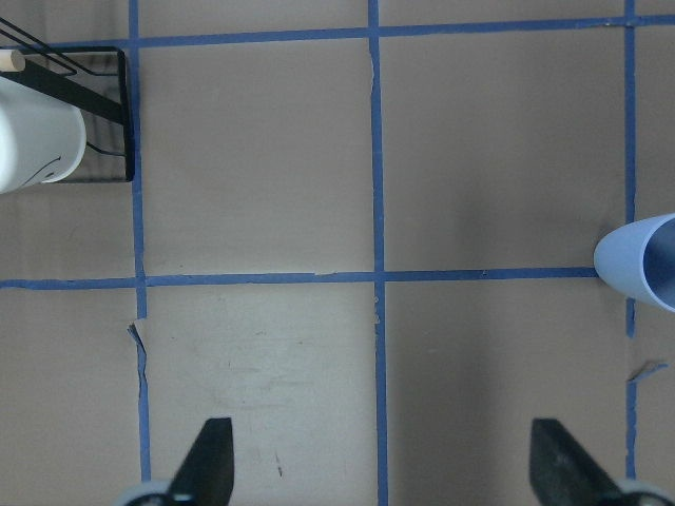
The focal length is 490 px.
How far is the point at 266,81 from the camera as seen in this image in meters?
0.481

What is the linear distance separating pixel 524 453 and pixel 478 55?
15.39 inches

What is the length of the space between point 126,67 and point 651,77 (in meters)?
0.511

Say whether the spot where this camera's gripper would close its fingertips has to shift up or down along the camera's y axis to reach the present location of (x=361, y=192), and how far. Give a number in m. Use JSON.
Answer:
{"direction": "up", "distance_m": 0.117}

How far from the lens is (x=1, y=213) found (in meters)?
0.498

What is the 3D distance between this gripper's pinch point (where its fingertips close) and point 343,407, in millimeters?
339

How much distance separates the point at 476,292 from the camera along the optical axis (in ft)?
1.562

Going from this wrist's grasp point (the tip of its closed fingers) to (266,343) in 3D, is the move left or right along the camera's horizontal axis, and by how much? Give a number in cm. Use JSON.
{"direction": "left", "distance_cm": 8.8}

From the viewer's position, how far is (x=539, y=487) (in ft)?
0.457

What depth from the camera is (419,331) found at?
1.574ft

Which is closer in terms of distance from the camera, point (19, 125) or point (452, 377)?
point (19, 125)

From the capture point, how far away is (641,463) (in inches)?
18.58

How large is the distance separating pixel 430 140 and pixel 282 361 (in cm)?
26.2

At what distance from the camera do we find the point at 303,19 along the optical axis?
0.478 metres

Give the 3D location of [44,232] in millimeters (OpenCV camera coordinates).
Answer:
(-303, -20, 496)

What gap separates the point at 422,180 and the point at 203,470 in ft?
1.298

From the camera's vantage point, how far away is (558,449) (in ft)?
0.419

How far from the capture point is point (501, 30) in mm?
469

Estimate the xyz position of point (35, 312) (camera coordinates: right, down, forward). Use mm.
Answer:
(-315, 62, 499)

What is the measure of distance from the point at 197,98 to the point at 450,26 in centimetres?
25.7

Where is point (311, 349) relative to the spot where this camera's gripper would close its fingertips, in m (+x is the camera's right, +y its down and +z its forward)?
(-0.042, 0.039, 0.325)

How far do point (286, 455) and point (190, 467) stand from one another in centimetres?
40.4

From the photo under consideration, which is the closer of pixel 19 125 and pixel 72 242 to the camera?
pixel 19 125

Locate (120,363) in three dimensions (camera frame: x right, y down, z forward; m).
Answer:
(-0.225, 0.113, 0.496)
